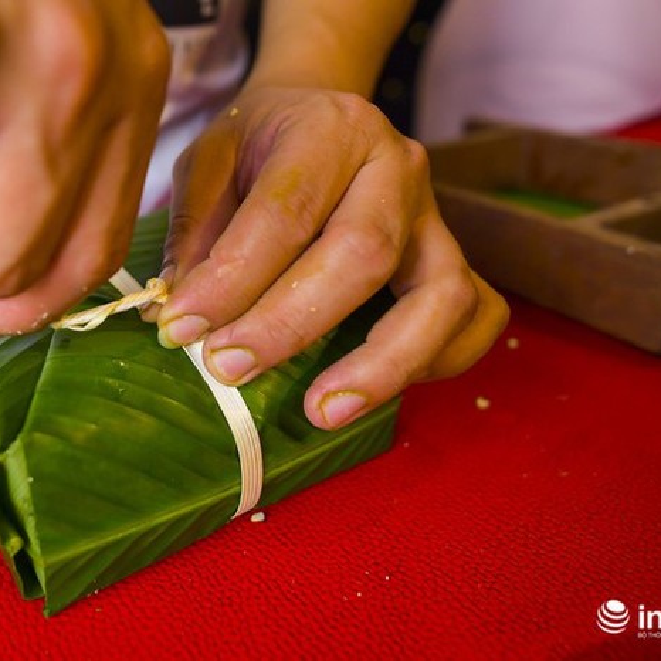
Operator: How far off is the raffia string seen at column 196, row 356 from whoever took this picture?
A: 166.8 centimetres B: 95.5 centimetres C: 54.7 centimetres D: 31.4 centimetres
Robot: D
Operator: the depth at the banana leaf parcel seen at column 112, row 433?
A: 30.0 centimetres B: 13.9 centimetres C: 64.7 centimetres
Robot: A
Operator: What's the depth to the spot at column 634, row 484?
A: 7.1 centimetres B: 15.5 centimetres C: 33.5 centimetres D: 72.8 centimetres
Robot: C
